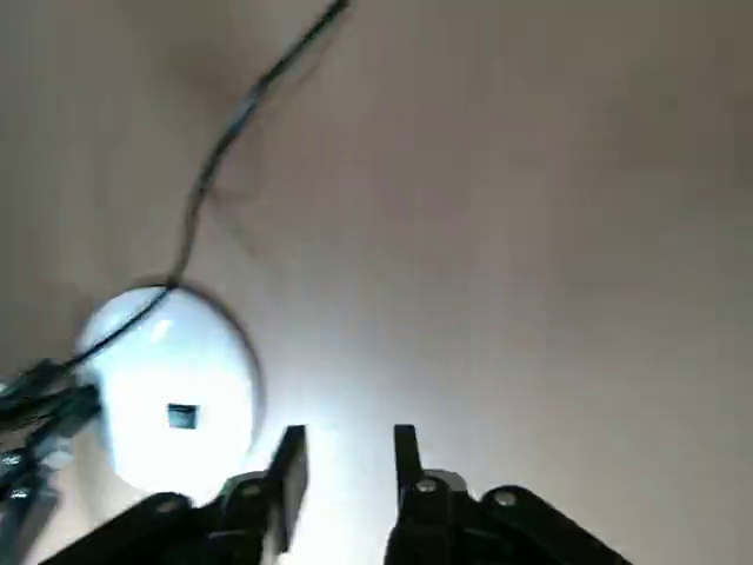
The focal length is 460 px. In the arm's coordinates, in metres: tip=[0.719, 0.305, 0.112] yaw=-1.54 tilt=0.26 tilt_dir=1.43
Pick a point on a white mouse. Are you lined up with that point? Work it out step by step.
White mouse: at (177, 381)
Going straight down, the gripper lands at: (413, 366)
Gap right in the image: about -0.153 m
Gap up in the image: about -0.016 m
Image right, in the arm's axes = (cos(yaw), sin(yaw)) = (cos(-1.54), sin(-1.54)) = (0.031, -1.000)
Image up, in the arm's axes = (-sin(yaw), cos(yaw)) = (1.000, 0.031)
Move = gap right * image right + gap up * image up = -0.153 * (0.031, -1.000) + (-0.016) * (1.000, 0.031) = (-0.021, 0.153) m
Goal = tip + move = (0.719, 0.305) + (-0.021, 0.153) = (0.698, 0.458) m
Length of the move = sqrt((-0.021)^2 + 0.153^2) = 0.154 m
Lined up (within 0.02 m)? 0.154 >= 0.02, so no
